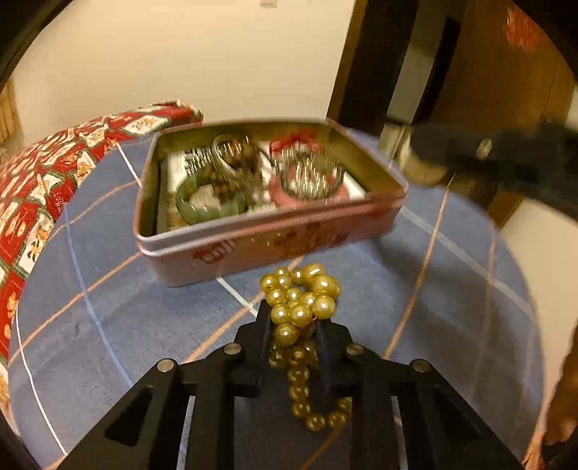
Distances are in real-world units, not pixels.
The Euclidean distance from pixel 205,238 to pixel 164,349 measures 7.2cm.
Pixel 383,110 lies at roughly 239.3cm from the camera.
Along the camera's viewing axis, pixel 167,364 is 6.1cm out.
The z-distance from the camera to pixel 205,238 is 11.2cm.
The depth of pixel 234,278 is 14.4cm.
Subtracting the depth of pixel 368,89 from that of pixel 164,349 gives -206.0cm.
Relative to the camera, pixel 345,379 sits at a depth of 6.2cm.
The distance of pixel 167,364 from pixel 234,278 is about 8.5cm.
